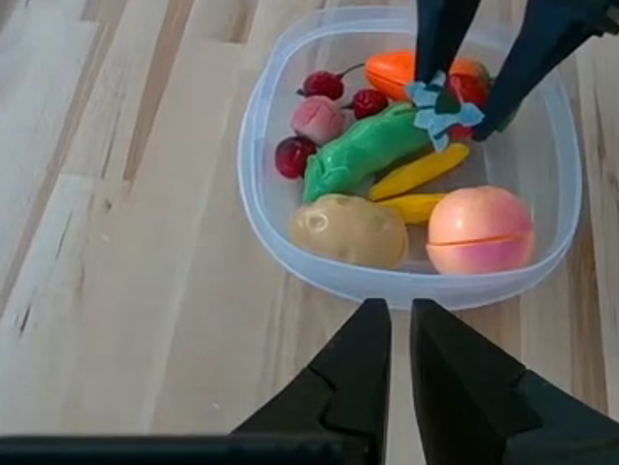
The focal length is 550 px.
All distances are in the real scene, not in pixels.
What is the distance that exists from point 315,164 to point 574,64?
20.8 cm

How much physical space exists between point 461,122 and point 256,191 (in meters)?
0.121

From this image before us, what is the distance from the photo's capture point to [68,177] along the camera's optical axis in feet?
1.076

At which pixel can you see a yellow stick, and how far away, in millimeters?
(417,177), 303 millimeters

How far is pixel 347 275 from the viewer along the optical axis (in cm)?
27.6

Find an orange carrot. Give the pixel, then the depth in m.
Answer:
(394, 74), 0.310 m

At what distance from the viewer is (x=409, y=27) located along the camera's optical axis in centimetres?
35.1

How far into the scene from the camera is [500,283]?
0.903 ft

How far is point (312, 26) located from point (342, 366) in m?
0.334

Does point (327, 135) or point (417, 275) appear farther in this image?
point (327, 135)

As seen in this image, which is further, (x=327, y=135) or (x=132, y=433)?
(x=327, y=135)

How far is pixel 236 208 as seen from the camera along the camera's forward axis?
31.7 centimetres

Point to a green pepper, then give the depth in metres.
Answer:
(364, 152), 0.291 metres

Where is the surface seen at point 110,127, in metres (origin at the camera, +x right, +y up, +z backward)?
(-0.120, 0.064, -0.343)

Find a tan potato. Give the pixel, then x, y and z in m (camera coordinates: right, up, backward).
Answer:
[347, 228], at (0.019, 0.002, -0.271)

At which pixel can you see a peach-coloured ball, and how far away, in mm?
(478, 228), 263 mm

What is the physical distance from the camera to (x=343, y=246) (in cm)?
27.3

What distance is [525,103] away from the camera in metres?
0.345

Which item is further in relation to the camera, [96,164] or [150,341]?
[96,164]

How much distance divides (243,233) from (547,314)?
6.83 inches

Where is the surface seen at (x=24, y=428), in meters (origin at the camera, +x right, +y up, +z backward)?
(-0.134, -0.093, -0.269)

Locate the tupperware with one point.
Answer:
(544,152)

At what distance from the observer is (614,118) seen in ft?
1.116
